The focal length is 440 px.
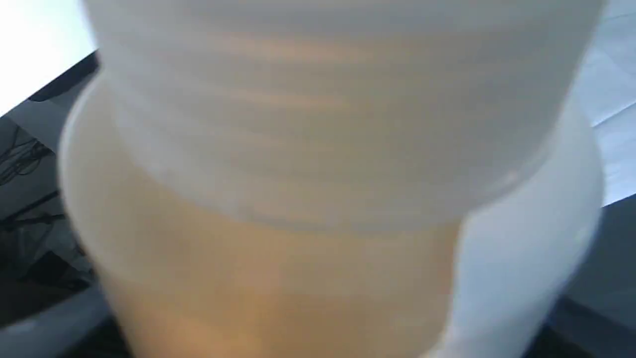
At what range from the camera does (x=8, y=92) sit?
0.372m

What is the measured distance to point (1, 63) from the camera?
34.2cm

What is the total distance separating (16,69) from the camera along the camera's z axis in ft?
1.185

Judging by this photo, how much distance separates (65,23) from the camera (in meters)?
0.375

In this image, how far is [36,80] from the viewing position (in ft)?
1.293
